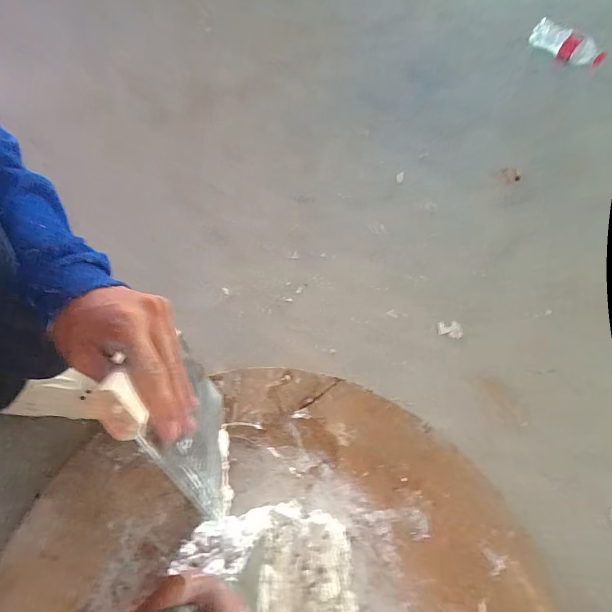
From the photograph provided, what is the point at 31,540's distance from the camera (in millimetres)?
357

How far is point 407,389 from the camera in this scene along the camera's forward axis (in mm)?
512

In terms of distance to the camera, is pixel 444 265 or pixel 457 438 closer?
pixel 457 438

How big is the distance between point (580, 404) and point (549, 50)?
1151mm

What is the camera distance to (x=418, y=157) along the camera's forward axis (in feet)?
2.657

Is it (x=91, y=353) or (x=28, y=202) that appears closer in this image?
(x=91, y=353)

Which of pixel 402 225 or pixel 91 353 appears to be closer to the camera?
pixel 91 353

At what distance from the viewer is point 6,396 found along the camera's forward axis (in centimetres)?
37.4

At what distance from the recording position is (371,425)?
0.460m

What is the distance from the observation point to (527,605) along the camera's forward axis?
38.3cm

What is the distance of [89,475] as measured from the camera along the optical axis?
0.399m

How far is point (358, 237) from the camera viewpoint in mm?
641

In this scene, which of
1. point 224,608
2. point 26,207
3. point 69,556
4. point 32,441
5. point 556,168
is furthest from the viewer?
point 556,168

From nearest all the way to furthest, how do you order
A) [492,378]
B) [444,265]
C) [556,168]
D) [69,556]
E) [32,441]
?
[69,556] → [32,441] → [492,378] → [444,265] → [556,168]

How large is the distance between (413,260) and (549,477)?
358 millimetres

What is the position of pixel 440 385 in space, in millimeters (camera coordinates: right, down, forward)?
(188, 111, 514)

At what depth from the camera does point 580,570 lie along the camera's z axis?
420 mm

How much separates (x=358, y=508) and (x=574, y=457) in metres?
0.301

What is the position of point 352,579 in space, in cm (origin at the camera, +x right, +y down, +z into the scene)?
(4.7, 28.4, 37.0)

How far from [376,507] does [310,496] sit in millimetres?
76

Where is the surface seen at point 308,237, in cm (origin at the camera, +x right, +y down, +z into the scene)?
(0.3, -12.4, 63.0)

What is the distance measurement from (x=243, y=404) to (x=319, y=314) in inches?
7.30

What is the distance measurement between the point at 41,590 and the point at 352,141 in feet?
3.062
